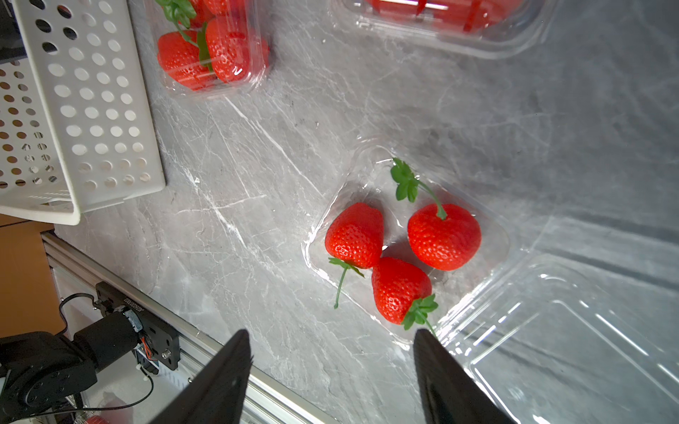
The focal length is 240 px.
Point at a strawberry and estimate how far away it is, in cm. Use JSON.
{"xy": [354, 237], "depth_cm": 15.8}
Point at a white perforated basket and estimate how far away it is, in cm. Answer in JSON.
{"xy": [79, 152], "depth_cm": 20.4}
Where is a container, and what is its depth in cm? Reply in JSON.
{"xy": [515, 25], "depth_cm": 12.4}
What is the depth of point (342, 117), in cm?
17.4
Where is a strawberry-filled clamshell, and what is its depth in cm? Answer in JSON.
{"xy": [369, 186], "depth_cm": 17.7}
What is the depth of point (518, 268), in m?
0.149
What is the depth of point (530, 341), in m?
0.156
